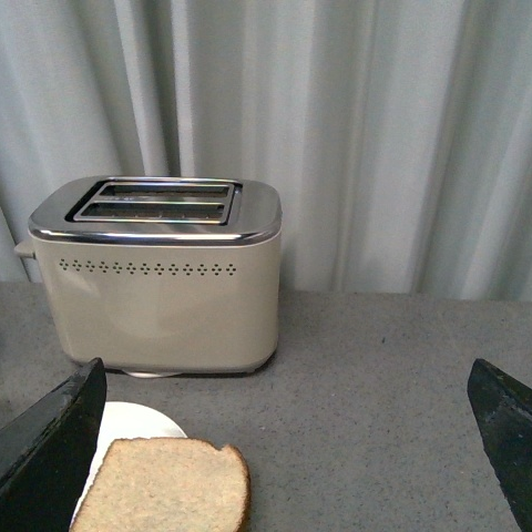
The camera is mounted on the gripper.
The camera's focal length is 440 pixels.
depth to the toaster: 412 millimeters
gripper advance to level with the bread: 141 millimeters
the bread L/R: left
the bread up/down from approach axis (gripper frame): 256 millimeters down
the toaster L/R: left
